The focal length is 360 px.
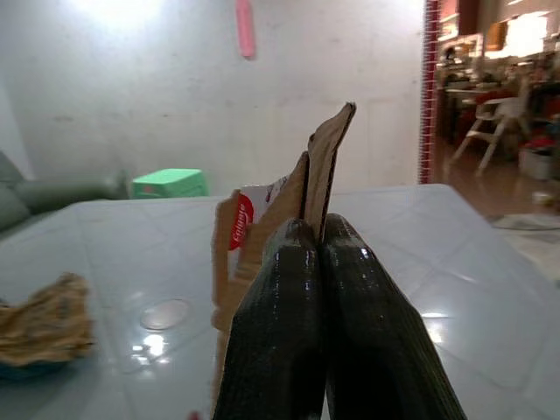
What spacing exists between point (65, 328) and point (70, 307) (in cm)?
2.0

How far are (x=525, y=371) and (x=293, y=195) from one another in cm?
22.2

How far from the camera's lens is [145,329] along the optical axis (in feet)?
1.06

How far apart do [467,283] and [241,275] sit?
0.27 metres

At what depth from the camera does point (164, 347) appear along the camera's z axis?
296 mm

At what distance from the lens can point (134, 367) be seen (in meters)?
0.28

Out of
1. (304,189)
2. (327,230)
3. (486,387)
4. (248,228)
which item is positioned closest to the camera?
(327,230)

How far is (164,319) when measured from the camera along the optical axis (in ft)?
1.10

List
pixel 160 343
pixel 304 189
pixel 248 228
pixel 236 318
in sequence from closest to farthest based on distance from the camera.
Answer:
pixel 236 318, pixel 304 189, pixel 248 228, pixel 160 343

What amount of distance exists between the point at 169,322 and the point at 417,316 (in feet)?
1.01

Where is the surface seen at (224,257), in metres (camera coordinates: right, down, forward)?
(-0.031, 0.028, 0.196)

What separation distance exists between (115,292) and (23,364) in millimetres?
145

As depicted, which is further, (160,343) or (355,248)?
(160,343)

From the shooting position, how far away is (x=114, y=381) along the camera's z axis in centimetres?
26.2

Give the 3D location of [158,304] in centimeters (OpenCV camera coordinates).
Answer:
(-12.4, 9.8, 36.2)

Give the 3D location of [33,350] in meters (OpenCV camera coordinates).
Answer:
(-0.183, 0.106, 0.263)

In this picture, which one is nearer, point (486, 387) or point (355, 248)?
point (355, 248)

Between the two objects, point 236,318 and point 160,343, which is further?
point 160,343

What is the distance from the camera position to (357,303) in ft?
0.21

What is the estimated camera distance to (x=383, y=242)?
45.2cm

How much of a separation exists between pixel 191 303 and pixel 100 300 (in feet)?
0.35

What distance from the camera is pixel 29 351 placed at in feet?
0.86

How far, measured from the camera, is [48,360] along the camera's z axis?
25.3 centimetres
